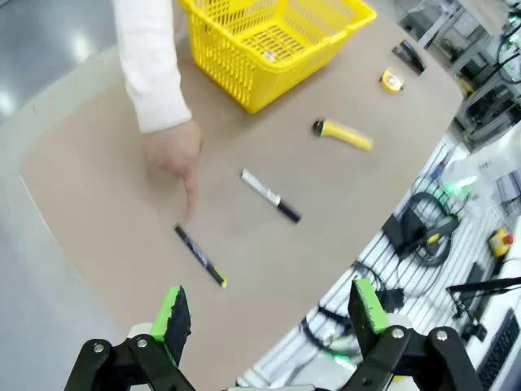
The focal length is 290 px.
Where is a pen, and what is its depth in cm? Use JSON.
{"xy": [217, 276], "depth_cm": 46.9}
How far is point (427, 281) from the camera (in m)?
0.741
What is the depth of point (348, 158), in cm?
60.2
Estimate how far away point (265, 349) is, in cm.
46.5
